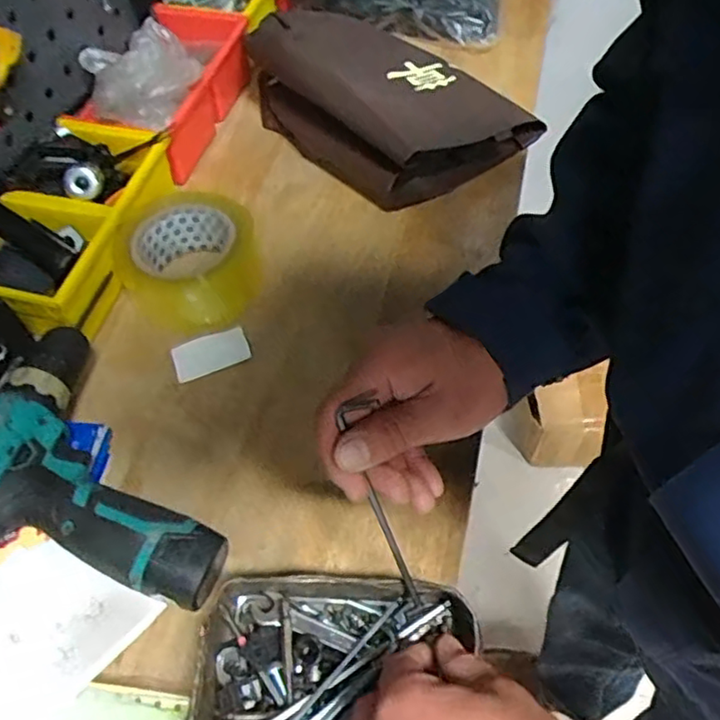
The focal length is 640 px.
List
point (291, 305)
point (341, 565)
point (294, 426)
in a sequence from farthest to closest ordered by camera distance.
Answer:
point (291, 305) → point (294, 426) → point (341, 565)

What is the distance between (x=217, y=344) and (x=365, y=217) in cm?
19.7

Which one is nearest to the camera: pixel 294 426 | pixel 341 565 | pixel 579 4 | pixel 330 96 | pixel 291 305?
pixel 341 565

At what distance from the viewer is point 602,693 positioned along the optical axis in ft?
3.204

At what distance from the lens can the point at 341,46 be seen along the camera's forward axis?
2.318 feet

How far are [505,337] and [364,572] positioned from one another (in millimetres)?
198

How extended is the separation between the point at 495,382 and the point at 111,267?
347mm

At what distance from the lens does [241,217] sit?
23.08 inches

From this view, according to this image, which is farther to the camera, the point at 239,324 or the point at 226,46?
the point at 226,46

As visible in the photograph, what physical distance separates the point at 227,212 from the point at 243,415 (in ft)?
0.629

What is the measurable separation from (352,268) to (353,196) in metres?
0.095

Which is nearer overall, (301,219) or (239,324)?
(239,324)

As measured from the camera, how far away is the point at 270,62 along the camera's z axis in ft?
2.261

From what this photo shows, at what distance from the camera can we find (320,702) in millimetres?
375

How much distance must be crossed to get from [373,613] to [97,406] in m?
0.273

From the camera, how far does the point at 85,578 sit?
0.415 metres

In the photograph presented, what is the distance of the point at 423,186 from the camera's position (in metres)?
0.639

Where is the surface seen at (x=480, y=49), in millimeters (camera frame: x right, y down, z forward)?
(143, -367, 754)

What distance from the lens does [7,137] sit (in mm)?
575

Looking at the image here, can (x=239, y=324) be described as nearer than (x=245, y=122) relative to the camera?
Yes

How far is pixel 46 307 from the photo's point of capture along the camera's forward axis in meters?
0.504

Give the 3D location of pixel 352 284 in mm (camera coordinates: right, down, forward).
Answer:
(-7, -69, 585)

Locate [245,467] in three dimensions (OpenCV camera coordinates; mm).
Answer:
(-87, 82, 485)
